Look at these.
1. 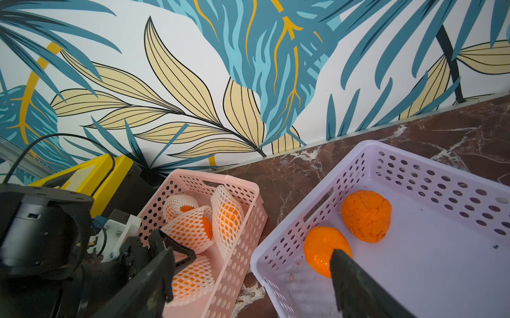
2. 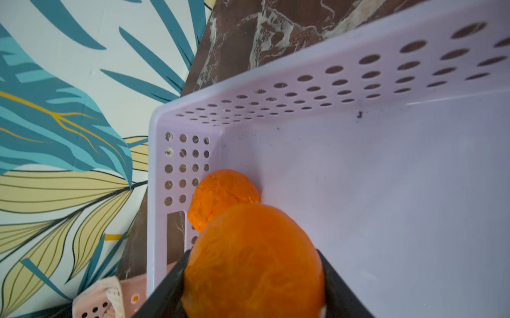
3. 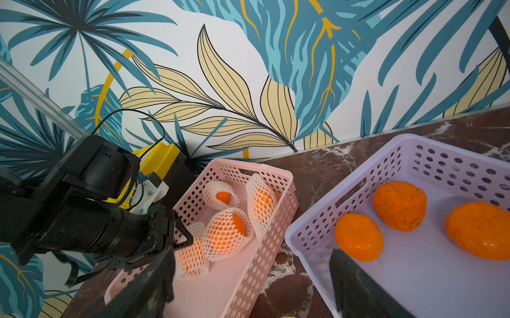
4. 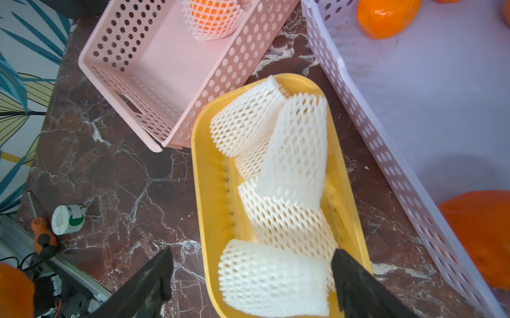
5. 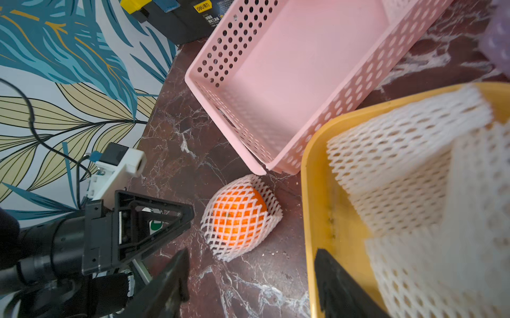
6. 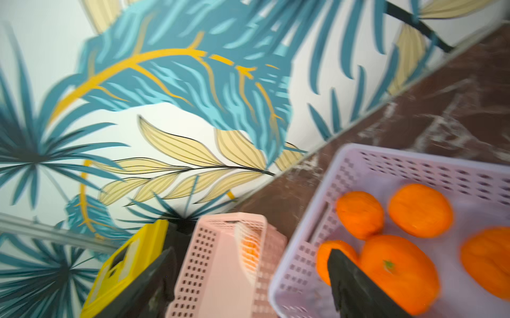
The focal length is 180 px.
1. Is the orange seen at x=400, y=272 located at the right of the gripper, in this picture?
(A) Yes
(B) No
A
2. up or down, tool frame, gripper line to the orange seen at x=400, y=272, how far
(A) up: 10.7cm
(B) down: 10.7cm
B
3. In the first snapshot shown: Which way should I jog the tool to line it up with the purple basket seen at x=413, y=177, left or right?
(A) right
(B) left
A
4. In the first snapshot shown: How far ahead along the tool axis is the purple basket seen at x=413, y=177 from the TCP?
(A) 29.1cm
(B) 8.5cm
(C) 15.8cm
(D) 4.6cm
C
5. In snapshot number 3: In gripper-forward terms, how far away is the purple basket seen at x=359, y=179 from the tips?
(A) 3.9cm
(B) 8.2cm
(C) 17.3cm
C
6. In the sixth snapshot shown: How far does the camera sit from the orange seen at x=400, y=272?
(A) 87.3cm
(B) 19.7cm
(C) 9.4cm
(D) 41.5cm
B
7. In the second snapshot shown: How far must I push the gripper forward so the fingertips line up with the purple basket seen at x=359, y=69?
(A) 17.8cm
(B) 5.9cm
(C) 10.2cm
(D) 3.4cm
D
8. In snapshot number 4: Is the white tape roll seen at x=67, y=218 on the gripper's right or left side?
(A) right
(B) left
B
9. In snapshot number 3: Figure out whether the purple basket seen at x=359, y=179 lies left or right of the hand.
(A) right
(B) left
A
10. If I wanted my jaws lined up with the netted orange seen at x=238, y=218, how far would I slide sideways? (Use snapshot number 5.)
left: 1.4cm
